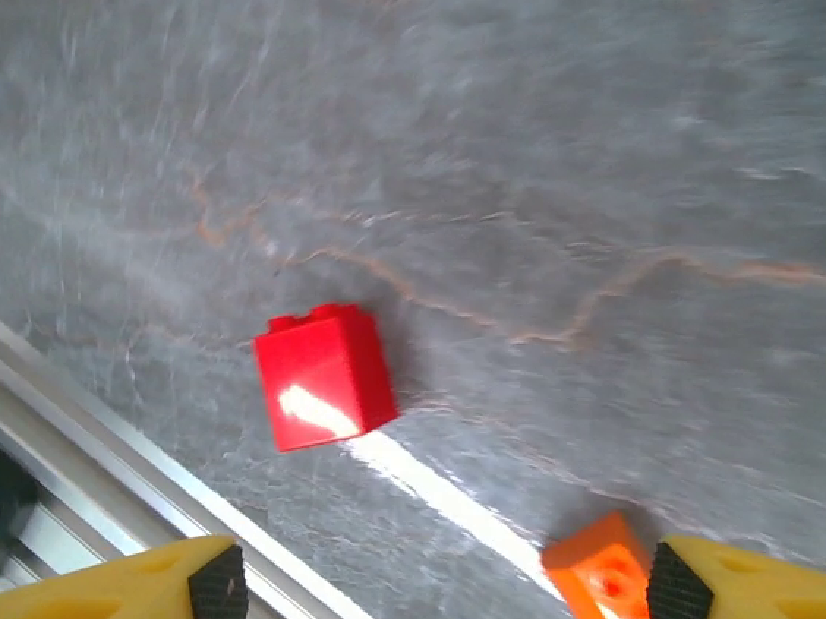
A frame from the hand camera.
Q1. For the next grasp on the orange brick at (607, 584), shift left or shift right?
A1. right

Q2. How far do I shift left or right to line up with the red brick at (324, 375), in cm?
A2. left: 3.7

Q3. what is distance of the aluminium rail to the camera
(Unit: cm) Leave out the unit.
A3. 24.0

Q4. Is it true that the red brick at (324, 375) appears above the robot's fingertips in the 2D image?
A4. yes

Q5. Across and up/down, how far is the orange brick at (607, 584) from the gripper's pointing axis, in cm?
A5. right: 4.6, down: 5.9

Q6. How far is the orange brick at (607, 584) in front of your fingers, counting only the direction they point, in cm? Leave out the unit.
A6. 4.7

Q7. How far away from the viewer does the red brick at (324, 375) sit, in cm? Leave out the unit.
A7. 17.7

